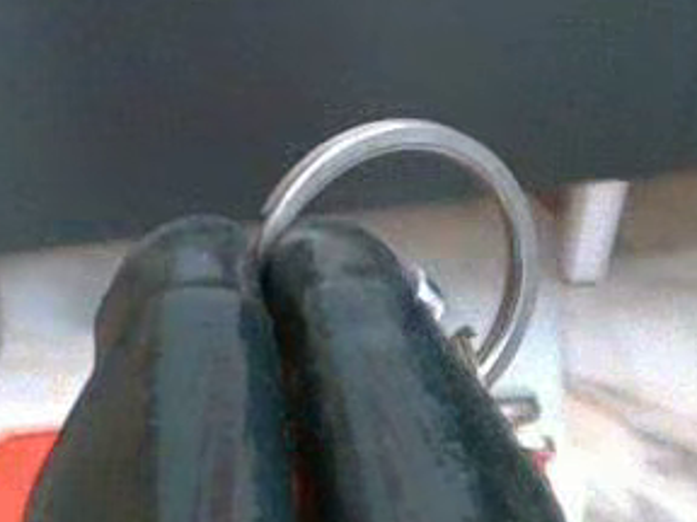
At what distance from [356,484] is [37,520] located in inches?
0.82

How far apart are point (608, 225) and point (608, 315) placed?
94 millimetres

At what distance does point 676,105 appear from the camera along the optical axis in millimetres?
833

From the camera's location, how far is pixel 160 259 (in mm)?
79

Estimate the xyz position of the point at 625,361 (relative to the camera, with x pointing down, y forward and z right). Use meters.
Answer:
(0.098, 1.011, 0.267)

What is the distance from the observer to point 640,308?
106.1 cm

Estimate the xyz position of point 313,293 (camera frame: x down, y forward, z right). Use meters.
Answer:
(0.003, 0.079, -0.003)

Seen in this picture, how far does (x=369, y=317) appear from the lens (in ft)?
0.243

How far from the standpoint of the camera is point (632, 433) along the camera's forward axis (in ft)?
3.127

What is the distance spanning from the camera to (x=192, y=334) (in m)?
0.065

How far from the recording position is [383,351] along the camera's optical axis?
0.070 m

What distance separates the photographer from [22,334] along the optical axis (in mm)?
1036

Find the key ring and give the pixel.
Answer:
[439, 201]
